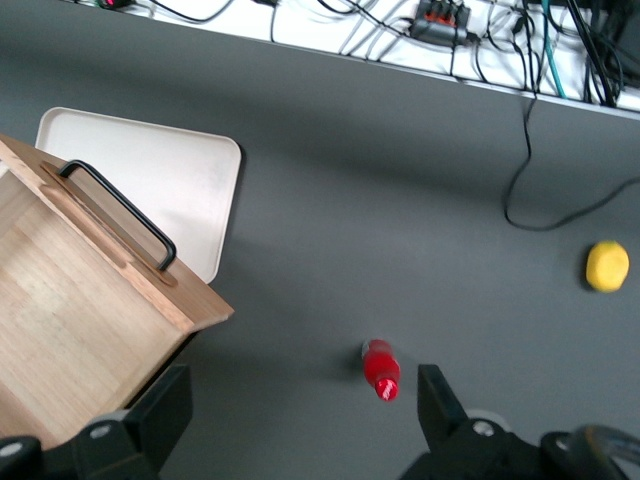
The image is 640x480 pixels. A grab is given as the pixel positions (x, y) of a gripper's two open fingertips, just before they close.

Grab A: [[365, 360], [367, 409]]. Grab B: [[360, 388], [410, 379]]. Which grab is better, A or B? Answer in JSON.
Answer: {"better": "B", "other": "slips"}

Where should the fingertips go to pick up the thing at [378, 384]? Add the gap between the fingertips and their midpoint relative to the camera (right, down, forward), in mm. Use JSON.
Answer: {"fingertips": [[361, 366], [412, 389]], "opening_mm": 73, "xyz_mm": [81, 182, 506]}

